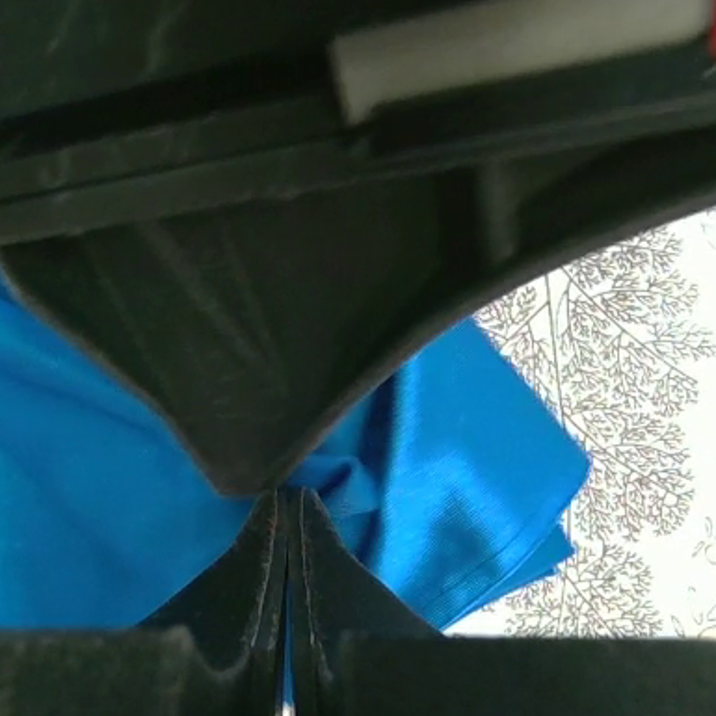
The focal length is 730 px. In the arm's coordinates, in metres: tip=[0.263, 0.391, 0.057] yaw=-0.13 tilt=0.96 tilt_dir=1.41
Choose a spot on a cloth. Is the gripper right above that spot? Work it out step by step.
Cloth: at (28, 490)
Going straight down, the gripper lands at: (285, 500)
Offset right in the picture: about -0.065 m
Offset up in the picture: about 0.003 m
Picture right, in the arm's axes = (cos(yaw), sin(yaw)) = (cos(-0.13), sin(-0.13)) = (0.992, -0.130)
Picture up, in the arm's axes = (-sin(yaw), cos(yaw)) = (0.130, 0.992)
Move = offset right * picture right + offset up * picture up = -0.065 * (0.992, -0.130) + 0.003 * (0.130, 0.992) = (-0.064, 0.011) m
New position = tip + move = (0.263, 0.391) + (-0.064, 0.011) = (0.199, 0.402) m
Length of the move = sqrt((-0.064)^2 + 0.011^2) = 0.065 m
Lined up (within 0.02 m)? 0.065 >= 0.02, so no
